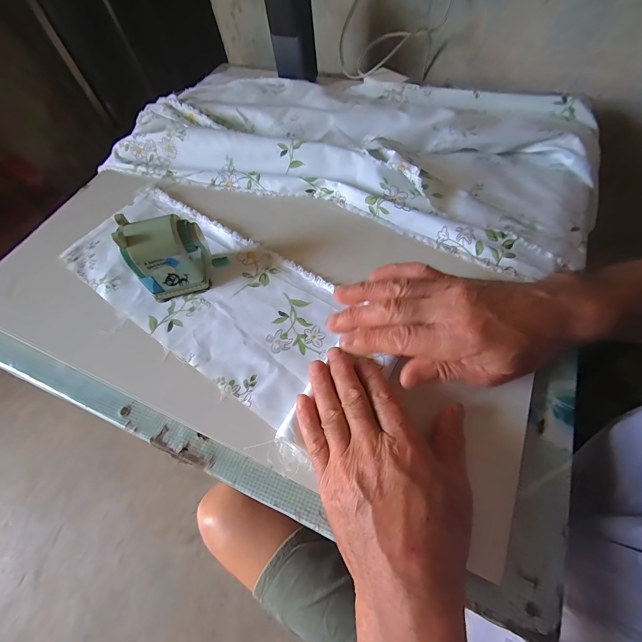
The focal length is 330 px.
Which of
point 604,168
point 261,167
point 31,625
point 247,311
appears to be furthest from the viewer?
point 31,625

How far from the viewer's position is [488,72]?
1.878 feet

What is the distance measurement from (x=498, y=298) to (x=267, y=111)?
0.425 metres

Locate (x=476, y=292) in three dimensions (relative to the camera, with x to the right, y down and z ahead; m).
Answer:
(0.111, -0.020, 0.237)

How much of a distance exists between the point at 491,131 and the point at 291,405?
1.313 ft

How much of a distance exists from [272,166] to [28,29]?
1.339 m

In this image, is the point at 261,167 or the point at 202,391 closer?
the point at 202,391

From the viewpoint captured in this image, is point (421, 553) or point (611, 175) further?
point (611, 175)

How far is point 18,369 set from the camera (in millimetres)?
348

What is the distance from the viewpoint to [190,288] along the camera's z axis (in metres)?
0.352

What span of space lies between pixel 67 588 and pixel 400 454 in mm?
984

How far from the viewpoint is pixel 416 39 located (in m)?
0.557

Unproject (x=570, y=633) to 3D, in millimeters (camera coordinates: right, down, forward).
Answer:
(179, 225, 239)

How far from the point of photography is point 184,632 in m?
0.719

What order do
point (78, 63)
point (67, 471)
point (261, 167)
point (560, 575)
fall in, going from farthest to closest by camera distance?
point (78, 63) > point (67, 471) > point (261, 167) > point (560, 575)

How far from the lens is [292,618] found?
357mm

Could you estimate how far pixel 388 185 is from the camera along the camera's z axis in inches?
15.28

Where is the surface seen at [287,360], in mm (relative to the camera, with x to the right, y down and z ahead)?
(-31, 36, 306)

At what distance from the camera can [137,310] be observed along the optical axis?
35.1 cm

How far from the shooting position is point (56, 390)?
330 mm

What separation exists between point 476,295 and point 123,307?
1.125ft

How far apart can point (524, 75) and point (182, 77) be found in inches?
62.54

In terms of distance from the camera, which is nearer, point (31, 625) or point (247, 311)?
point (247, 311)
